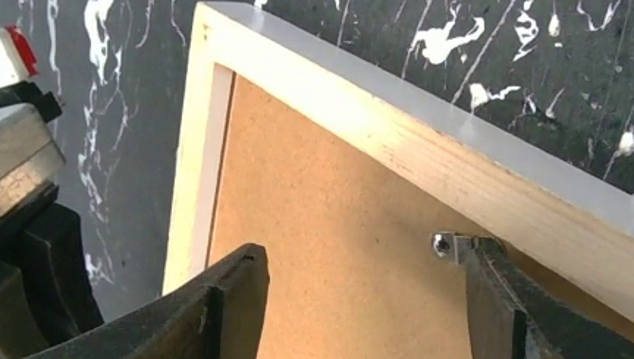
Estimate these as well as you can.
Which lies at the greater depth: the surface at x=151, y=343 or the surface at x=605, y=223? The surface at x=605, y=223.
Which lies at the greater depth: the surface at x=179, y=71 or the surface at x=143, y=270? The surface at x=143, y=270.
Which lies at the greater depth: the surface at x=112, y=230 or the surface at x=426, y=191? The surface at x=112, y=230.
What distance is the surface at x=323, y=95 from the camera at? Roughly is fine. 0.17 m.
